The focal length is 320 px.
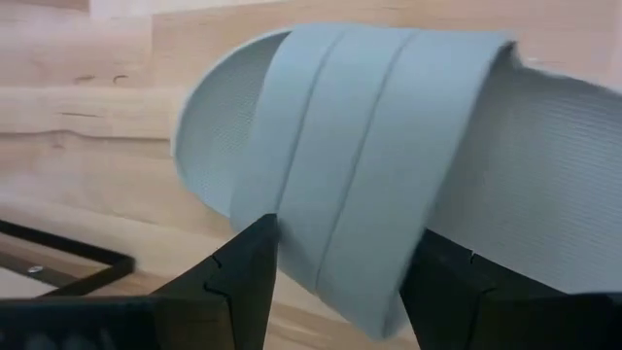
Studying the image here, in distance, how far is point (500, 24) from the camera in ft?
0.420

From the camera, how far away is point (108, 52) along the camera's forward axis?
20.4 cm

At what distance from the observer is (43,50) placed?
22.7cm

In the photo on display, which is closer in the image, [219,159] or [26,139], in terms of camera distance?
[219,159]

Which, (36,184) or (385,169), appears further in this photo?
(36,184)

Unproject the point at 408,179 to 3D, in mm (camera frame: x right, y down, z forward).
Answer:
(26, 2, 83)

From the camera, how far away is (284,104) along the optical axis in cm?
10.2

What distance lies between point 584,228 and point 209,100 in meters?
0.162

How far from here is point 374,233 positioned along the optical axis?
3.47 inches

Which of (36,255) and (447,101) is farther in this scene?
(36,255)

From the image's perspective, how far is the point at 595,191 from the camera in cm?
11.0

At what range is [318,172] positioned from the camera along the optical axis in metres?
0.096

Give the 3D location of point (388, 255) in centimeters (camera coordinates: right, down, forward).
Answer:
(2.2, 2.3, 8.7)

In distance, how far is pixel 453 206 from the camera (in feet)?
0.420

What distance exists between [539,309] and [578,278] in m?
0.098

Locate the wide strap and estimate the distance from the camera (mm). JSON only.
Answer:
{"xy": [339, 146], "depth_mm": 92}

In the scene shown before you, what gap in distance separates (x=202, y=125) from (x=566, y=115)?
0.488ft

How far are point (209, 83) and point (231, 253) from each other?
10.0 centimetres
